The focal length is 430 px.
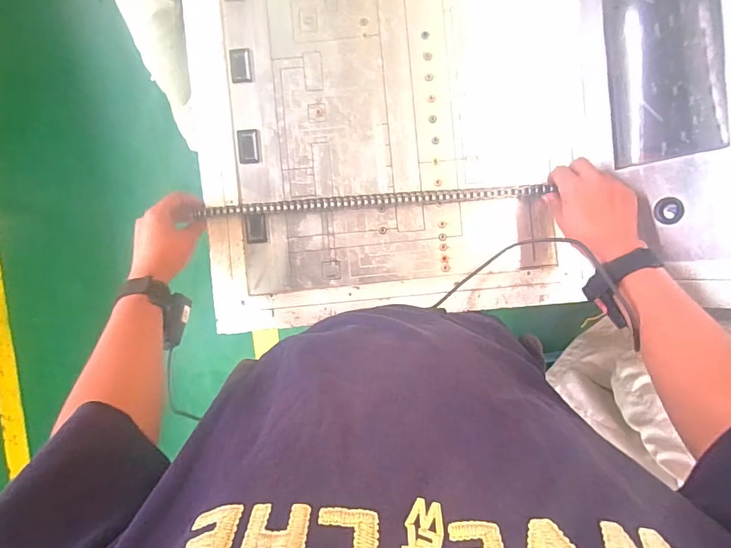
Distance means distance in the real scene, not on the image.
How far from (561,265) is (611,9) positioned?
32.5 centimetres

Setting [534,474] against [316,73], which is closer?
[534,474]

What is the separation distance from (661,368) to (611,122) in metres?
0.313

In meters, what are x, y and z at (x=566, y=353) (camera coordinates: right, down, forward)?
(0.471, 0.186, 1.029)

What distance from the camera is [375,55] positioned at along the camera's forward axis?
588mm

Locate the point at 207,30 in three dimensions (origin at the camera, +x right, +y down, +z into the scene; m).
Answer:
(-0.217, -0.335, 0.576)

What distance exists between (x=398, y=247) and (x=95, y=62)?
1169 mm

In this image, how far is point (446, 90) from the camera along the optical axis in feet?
1.952

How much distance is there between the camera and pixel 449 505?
0.241 metres

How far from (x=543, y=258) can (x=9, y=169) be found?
1.512 m

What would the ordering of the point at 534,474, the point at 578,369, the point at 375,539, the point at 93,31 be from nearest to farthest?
1. the point at 375,539
2. the point at 534,474
3. the point at 578,369
4. the point at 93,31

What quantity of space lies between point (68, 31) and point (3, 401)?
1134 mm

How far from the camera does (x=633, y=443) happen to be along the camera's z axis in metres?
0.764

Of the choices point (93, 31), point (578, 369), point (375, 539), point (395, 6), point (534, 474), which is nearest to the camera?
point (375, 539)

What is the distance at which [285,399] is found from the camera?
0.327 metres

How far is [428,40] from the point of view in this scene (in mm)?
587

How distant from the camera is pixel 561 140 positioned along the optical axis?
0.579m

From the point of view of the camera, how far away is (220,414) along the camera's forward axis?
1.112 ft

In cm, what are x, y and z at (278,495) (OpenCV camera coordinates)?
(-4.8, 12.0, 23.6)

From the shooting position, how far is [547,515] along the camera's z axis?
231 millimetres

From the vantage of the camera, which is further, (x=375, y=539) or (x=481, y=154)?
(x=481, y=154)

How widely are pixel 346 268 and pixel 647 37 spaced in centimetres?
47.1

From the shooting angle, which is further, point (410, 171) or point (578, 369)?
point (578, 369)
